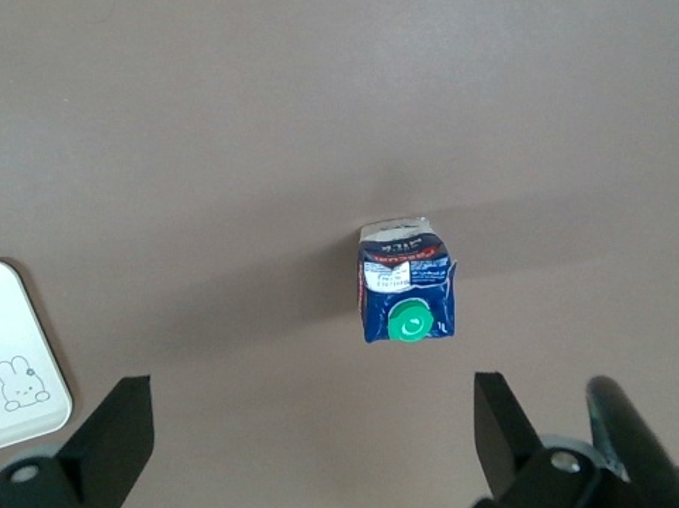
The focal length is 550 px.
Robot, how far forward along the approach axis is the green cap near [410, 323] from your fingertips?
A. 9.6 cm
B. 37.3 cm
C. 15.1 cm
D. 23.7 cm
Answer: D. 23.7 cm
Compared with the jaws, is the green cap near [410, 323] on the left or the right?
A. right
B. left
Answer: A. right
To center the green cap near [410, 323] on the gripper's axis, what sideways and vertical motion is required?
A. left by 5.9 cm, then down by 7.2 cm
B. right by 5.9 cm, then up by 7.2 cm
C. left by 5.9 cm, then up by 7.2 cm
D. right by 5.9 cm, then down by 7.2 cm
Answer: D. right by 5.9 cm, then down by 7.2 cm
